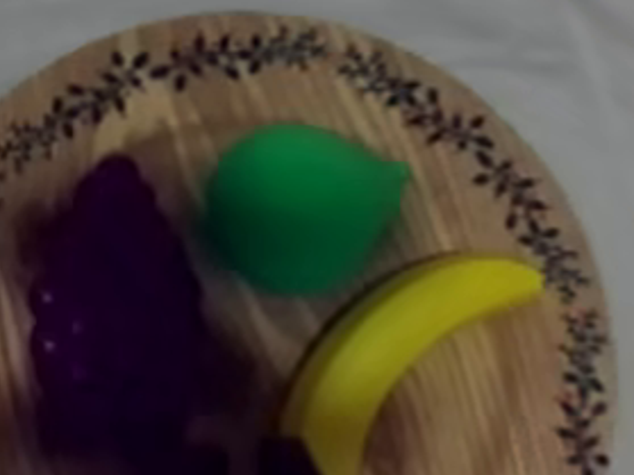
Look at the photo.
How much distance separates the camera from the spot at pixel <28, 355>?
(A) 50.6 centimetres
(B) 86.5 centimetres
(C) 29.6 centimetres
C
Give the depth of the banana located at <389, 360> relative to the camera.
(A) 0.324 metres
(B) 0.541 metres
A
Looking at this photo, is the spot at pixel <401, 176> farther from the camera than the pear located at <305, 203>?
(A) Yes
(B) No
A
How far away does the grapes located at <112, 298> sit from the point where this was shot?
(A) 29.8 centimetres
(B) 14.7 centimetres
A
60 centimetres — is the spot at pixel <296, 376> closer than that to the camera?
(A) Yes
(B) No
A
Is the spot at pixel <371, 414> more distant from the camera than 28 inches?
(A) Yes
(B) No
B
